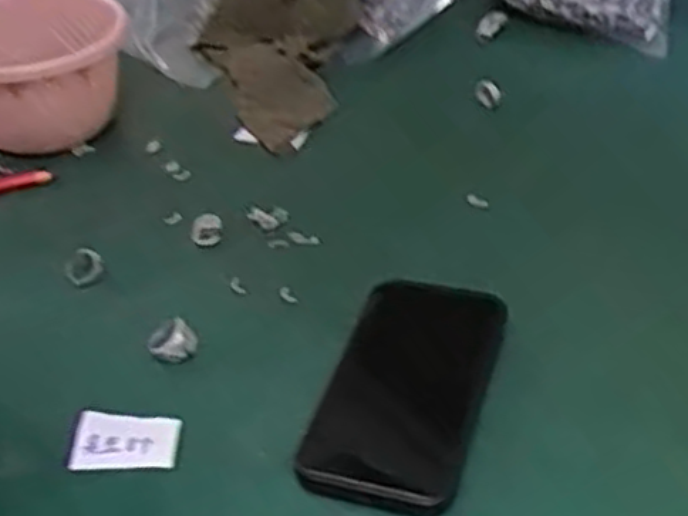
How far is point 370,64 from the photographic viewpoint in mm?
808

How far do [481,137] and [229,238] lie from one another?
22.4cm

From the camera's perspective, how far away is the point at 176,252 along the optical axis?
2.089 ft

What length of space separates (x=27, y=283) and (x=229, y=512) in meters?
0.232

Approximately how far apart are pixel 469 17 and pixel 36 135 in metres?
0.367

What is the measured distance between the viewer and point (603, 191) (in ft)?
2.509

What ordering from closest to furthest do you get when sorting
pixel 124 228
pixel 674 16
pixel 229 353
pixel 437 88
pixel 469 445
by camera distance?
1. pixel 469 445
2. pixel 229 353
3. pixel 124 228
4. pixel 437 88
5. pixel 674 16

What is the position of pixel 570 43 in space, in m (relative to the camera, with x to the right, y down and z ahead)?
(0.192, -0.182, 0.847)

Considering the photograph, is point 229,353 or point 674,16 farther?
point 674,16

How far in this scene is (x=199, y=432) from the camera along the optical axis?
52.1cm

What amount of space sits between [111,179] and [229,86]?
0.455 ft

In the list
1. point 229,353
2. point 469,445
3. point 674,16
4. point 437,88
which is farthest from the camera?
point 674,16

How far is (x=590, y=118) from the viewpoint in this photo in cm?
79.5

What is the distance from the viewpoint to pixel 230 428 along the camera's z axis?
519 mm

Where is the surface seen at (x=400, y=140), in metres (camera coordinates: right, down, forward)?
(0.042, -0.088, 0.741)

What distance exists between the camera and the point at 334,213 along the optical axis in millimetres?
703

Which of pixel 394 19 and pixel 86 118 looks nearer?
pixel 86 118

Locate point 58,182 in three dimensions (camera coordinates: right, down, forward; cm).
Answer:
(-20.0, -5.3, 69.3)

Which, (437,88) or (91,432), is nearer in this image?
(91,432)

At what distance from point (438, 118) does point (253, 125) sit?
13.9 centimetres

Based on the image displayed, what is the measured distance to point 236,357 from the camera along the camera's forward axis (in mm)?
564

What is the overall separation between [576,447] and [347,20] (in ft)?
1.508

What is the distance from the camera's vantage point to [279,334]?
0.575 m
